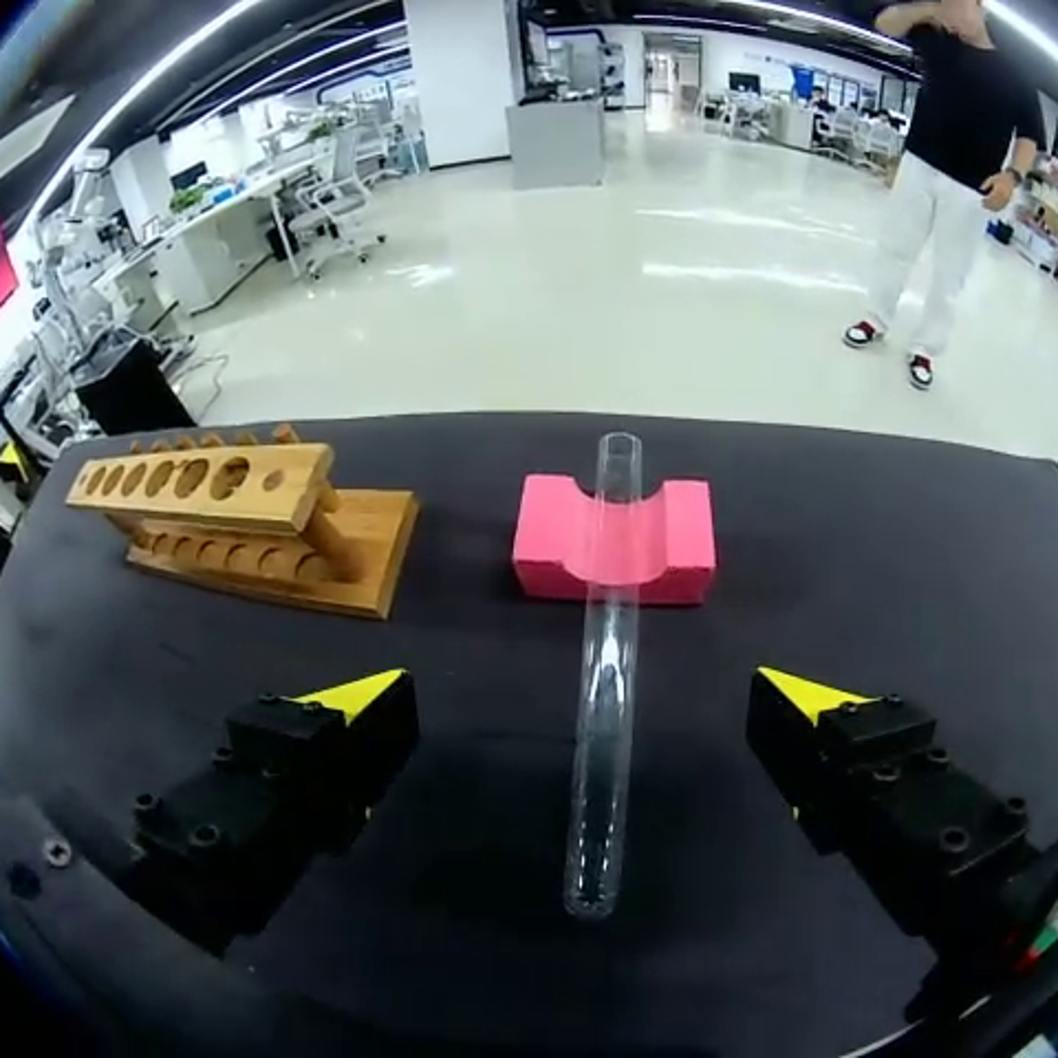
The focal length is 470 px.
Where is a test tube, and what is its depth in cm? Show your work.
Position in the image: (611, 530)
Edges: (581, 675), (634, 678)
Apparent span = √((634 − 581)² + (678 − 675)²) = 53 px
True span ≈ 2.1 cm
Distance = focal length × true span ÷ apparent span = 470 × 2.1 ÷ 53 = 18.6 cm
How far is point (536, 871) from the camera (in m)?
0.138
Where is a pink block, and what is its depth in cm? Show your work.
Position in the image: (671, 560)
Edges: (517, 535), (713, 544)
Apparent span = √((713 − 517)² + (544 − 535)²) = 196 px
True span ≈ 7.7 cm
Distance = focal length × true span ÷ apparent span = 470 × 7.7 ÷ 196 = 18.5 cm
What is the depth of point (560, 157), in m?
2.737
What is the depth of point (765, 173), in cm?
332.5
